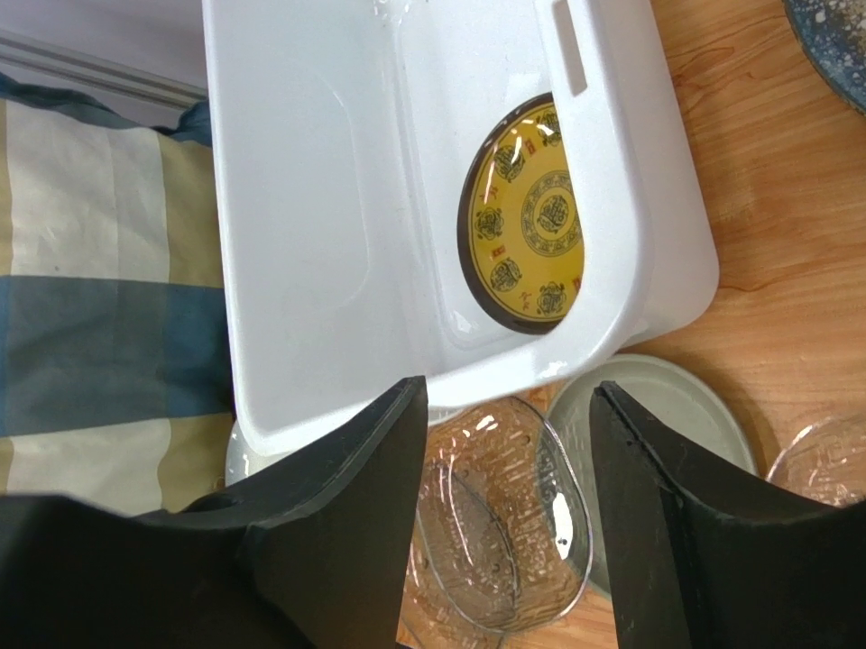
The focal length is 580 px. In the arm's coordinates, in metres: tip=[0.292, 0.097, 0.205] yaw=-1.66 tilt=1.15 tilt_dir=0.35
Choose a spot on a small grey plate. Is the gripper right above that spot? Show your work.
Small grey plate: at (657, 381)
Where the gripper would land: (779, 378)
Gap right in the picture ≈ -0.063 m
Gap up in the picture ≈ -0.002 m
Picture right, in the arm's axes = (cos(yaw), sin(yaw)) = (cos(-1.66), sin(-1.66)) = (-0.089, -0.996)
Picture up, in the arm's axes = (-sin(yaw), cos(yaw)) = (0.996, -0.089)
Move = gap right × picture right + gap up × picture up = -0.063 × (-0.089, -0.996) + (-0.002) × (0.996, -0.089) = (0.004, 0.063) m
Target = tip + move = (0.292, 0.097) + (0.004, 0.063) = (0.296, 0.160) m
Length of the move = √(0.004² + 0.063²) = 0.063 m
Lined up (within 0.02 m)? 0.063 ≥ 0.02, so no
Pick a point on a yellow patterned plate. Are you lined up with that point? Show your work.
Yellow patterned plate: at (520, 235)
Where the gripper would land: (779, 378)
Gap right in the picture ≈ -0.152 m
Gap up in the picture ≈ 0.094 m
Picture right, in the arm's axes = (cos(yaw), sin(yaw)) = (cos(-1.66), sin(-1.66)) = (-0.089, -0.996)
Picture up, in the arm's axes = (-sin(yaw), cos(yaw)) = (0.996, -0.089)
Move = gap right × picture right + gap up × picture up = -0.152 × (-0.089, -0.996) + 0.094 × (0.996, -0.089) = (0.107, 0.143) m
Target = tip + move = (0.292, 0.097) + (0.107, 0.143) = (0.399, 0.240) m
Length of the move = √(0.107² + 0.143²) = 0.179 m
Lined up (within 0.02 m)? 0.179 ≥ 0.02, so no
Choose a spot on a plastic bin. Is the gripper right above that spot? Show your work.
Plastic bin: at (364, 86)
Where the gripper would land: (779, 378)
Gap right in the picture ≈ -0.320 m
Gap up in the picture ≈ 0.252 m
Picture right, in the arm's axes = (cos(yaw), sin(yaw)) = (cos(-1.66), sin(-1.66)) = (-0.089, -0.996)
Picture up, in the arm's axes = (-sin(yaw), cos(yaw)) = (0.996, -0.089)
Move = gap right × picture right + gap up × picture up = -0.320 × (-0.089, -0.996) + 0.252 × (0.996, -0.089) = (0.279, 0.296) m
Target = tip + move = (0.292, 0.097) + (0.279, 0.296) = (0.571, 0.393) m
Length of the move = √(0.279² + 0.296²) = 0.407 m
Lined up (within 0.02 m)? 0.407 ≥ 0.02, so no
